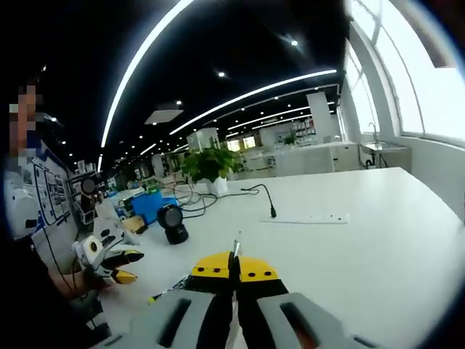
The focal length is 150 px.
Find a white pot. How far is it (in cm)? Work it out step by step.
Position in the image: (219, 188)
Edges: (207, 188), (227, 185)
Apparent size = √((227 - 207)² + (188 - 185)²) = 20 px
Physical size ≈ 13.2 cm
Depth = focal length · physical size / apparent size = 150 · 13.2 / 20 = 99.0 cm
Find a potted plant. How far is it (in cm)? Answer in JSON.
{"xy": [211, 165], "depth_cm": 90.3}
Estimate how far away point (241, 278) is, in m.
0.07
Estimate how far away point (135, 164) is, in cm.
526.0
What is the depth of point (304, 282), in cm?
22.6
